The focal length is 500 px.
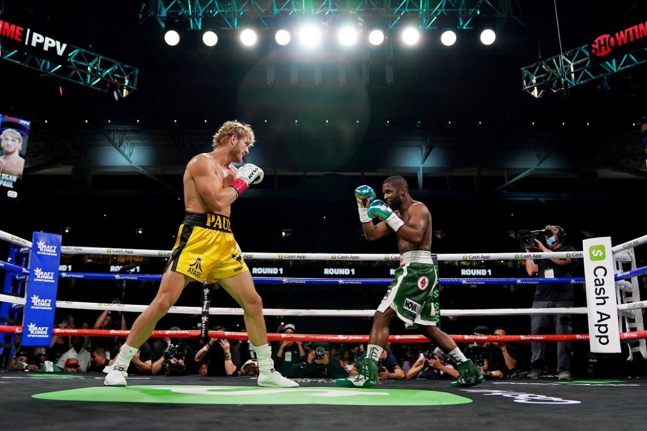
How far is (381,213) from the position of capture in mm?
3162

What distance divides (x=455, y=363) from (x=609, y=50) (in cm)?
685

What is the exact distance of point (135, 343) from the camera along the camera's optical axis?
8.93ft

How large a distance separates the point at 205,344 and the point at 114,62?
6585 mm

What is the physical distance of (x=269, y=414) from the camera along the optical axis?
165 cm

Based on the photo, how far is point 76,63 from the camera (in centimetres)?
884

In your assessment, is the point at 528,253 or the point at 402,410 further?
the point at 528,253

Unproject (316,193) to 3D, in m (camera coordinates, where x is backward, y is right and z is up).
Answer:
(-14.69, -0.22, 0.66)

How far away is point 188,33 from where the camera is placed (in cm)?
967

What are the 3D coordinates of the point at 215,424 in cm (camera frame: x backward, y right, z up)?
(-144, -31, -60)

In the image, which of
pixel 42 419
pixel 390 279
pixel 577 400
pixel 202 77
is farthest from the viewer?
pixel 202 77

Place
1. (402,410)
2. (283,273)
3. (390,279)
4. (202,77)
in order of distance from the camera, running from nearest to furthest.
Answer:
(402,410), (390,279), (202,77), (283,273)

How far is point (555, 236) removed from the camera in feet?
15.7

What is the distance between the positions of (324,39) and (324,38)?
0.9 inches

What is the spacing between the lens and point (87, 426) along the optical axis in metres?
1.35

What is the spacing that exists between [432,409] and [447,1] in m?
8.36

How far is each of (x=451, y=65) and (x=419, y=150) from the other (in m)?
3.93

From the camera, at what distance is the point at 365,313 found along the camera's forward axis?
14.2 ft

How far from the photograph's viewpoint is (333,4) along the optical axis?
28.3 feet

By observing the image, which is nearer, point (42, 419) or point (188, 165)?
point (42, 419)

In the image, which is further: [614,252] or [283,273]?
[283,273]

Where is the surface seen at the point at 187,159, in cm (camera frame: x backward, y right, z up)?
(-1409, -385, 157)

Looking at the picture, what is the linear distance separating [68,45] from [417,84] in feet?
24.0
